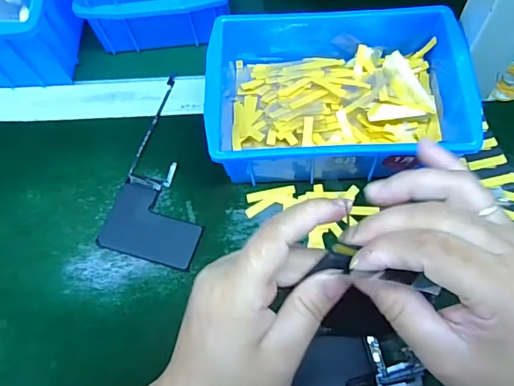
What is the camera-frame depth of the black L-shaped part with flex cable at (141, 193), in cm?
38.6
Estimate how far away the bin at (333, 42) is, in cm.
37.5
